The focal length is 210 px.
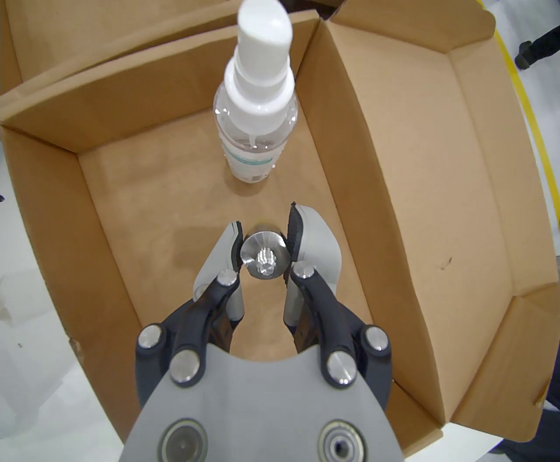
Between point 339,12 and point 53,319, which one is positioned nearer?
point 339,12

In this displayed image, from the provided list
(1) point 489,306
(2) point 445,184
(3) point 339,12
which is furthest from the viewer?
(1) point 489,306

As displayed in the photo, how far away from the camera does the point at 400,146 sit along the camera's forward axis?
144mm

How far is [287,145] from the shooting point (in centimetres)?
19.2

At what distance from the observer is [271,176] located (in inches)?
7.52

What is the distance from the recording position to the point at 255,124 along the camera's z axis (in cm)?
8.4

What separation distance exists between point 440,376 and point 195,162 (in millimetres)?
258

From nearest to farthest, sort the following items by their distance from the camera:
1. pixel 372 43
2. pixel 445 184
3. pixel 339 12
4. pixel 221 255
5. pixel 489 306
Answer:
pixel 221 255, pixel 339 12, pixel 372 43, pixel 445 184, pixel 489 306

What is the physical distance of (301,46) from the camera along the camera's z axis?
5.74 inches

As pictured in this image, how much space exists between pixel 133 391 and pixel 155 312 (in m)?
0.058

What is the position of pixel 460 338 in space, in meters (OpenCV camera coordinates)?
(0.153, 0.095, 0.157)

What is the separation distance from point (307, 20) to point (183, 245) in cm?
18.8

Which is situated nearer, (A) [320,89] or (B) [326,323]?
(B) [326,323]

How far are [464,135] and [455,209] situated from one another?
94 millimetres

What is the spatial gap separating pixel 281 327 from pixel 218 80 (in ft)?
0.705

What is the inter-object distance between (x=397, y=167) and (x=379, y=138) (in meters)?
0.023

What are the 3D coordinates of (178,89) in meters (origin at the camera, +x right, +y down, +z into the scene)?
(-0.069, -0.096, 0.148)

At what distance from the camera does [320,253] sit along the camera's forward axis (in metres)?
0.098

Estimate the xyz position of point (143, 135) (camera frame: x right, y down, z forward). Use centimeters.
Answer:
(-11.3, -7.5, 17.8)

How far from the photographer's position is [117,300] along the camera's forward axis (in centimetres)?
16.1

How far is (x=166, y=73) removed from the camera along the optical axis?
0.130 metres

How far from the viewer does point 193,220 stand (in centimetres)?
18.4

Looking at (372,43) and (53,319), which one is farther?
(53,319)
